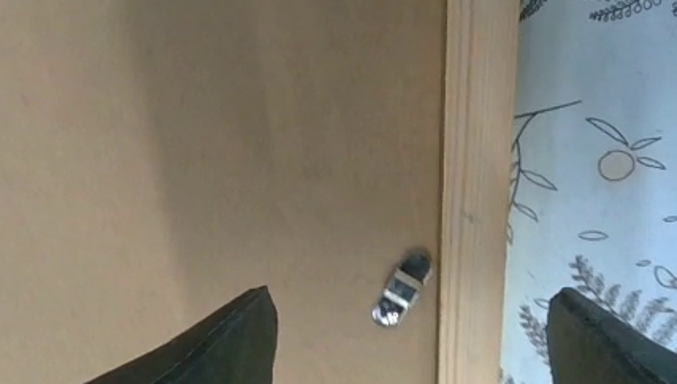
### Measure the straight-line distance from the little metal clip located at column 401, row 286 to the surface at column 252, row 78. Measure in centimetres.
Just about 6.4 cm.

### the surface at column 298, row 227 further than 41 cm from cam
No

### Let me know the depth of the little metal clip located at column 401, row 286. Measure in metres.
Depth: 0.177 m.

